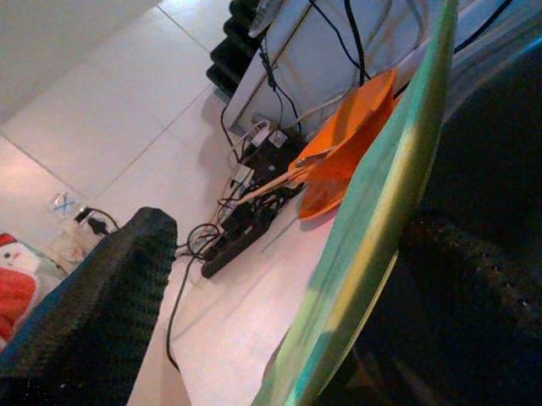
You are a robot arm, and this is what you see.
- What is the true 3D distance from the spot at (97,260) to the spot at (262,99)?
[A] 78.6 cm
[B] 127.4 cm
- A
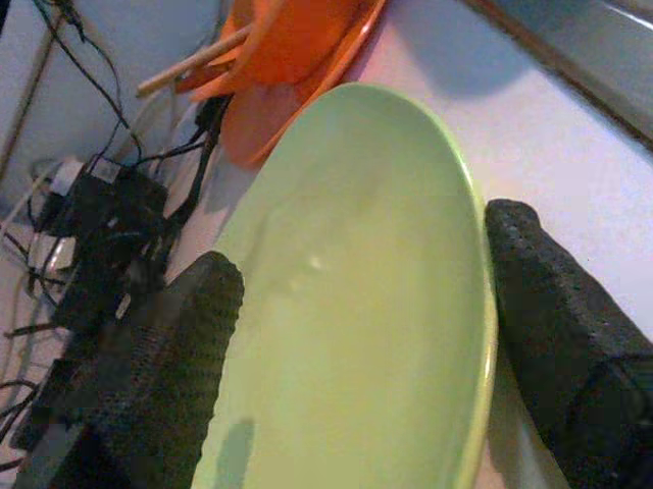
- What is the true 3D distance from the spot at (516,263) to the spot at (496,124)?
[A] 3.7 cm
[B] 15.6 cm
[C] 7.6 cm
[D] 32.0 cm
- C
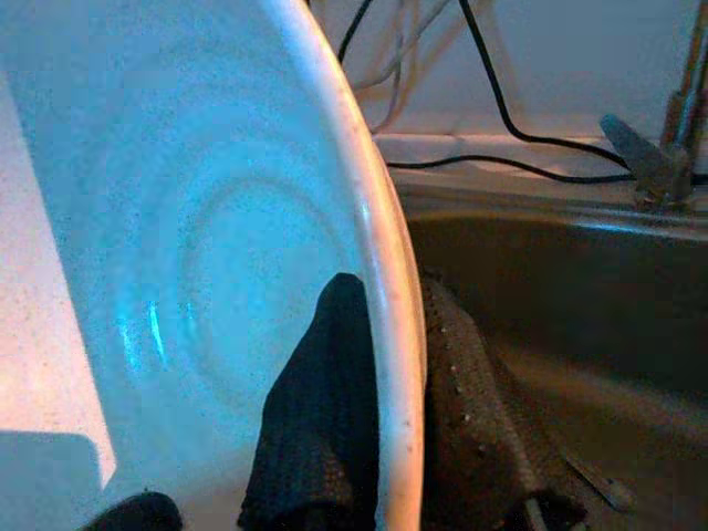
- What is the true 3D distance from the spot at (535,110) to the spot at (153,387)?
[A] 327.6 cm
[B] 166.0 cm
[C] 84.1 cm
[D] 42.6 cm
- D
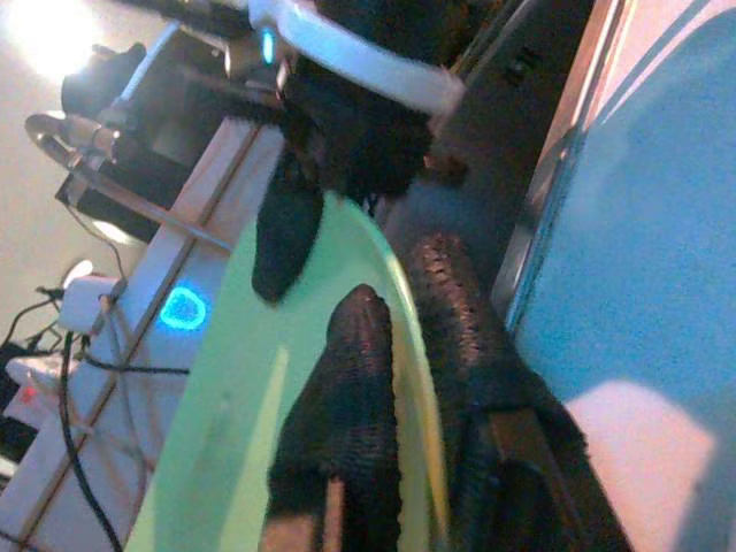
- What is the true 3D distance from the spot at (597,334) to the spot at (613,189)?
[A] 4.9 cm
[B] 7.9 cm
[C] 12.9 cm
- A
